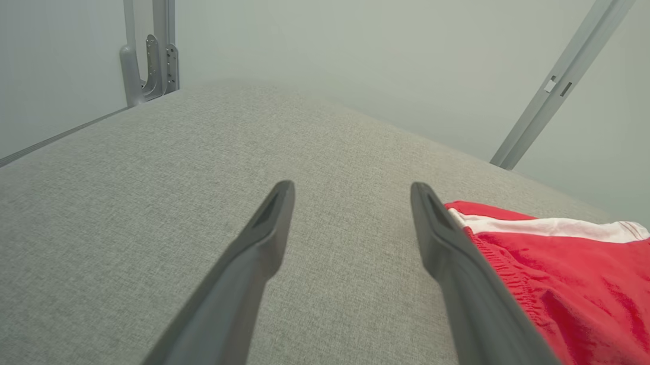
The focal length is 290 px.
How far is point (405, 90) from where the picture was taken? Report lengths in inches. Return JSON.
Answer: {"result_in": 28.8}
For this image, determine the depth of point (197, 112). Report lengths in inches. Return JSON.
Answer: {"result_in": 14.6}
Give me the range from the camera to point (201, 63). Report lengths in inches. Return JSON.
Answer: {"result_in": 34.2}
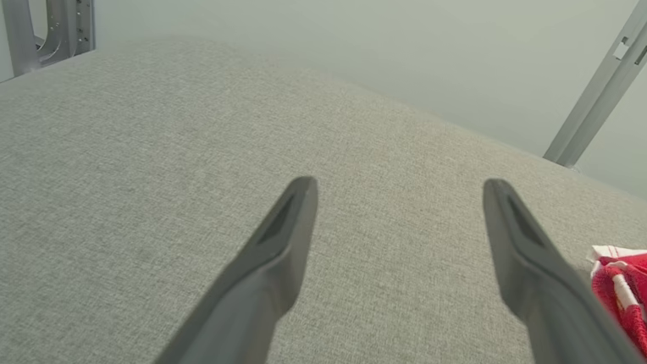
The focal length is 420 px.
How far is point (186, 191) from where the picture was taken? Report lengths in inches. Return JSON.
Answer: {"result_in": 11.1}
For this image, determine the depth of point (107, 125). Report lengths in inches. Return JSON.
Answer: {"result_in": 12.8}
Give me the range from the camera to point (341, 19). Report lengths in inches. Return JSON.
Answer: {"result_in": 29.6}
